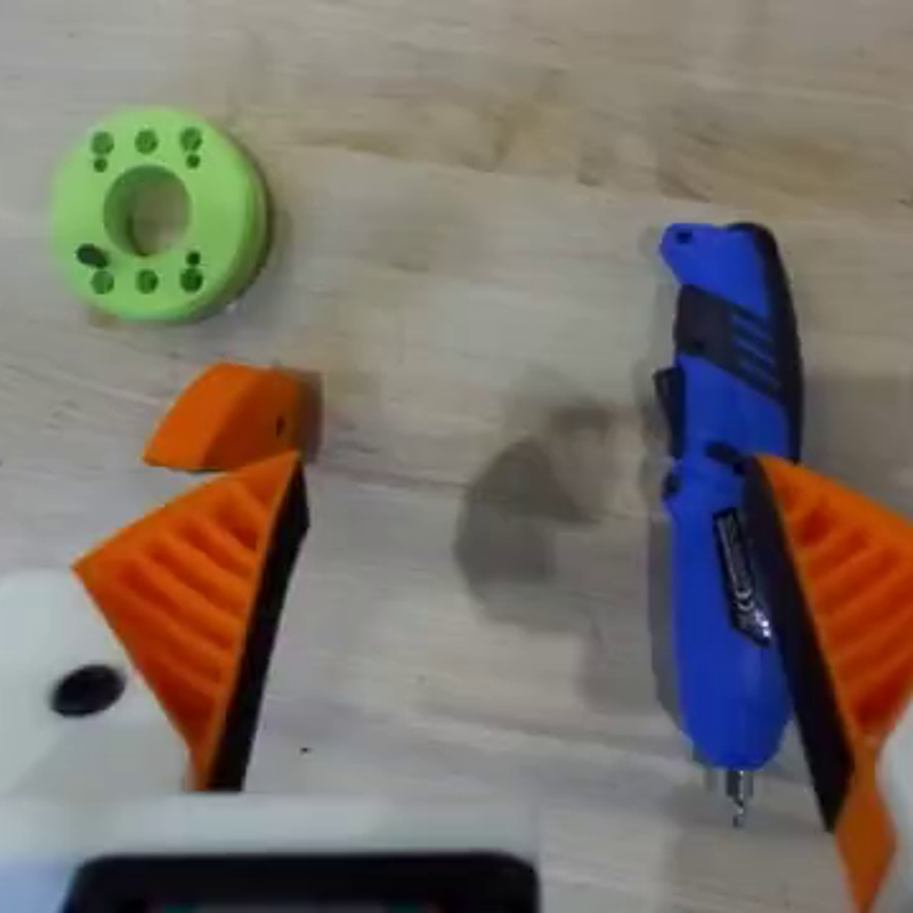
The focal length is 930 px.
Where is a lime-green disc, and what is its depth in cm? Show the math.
Pixel: (150, 143)
Edges: (51, 215), (267, 215)
Apparent size = 267 - 51 = 216 px
True size ~ 8.9 cm
Distance = focal length * true size / apparent size = 930 * 8.9 / 216 = 38.3 cm
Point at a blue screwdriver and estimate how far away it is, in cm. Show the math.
Pixel: (731, 381)
Edges: (720, 227), (749, 799)
Apparent size = sqrt((749 - 720)**2 + (799 - 227)**2) = 573 px
True size ~ 21.6 cm
Distance = focal length * true size / apparent size = 930 * 21.6 / 573 = 35.1 cm
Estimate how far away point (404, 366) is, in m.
0.388
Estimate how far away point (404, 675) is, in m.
0.388
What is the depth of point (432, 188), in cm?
38.7
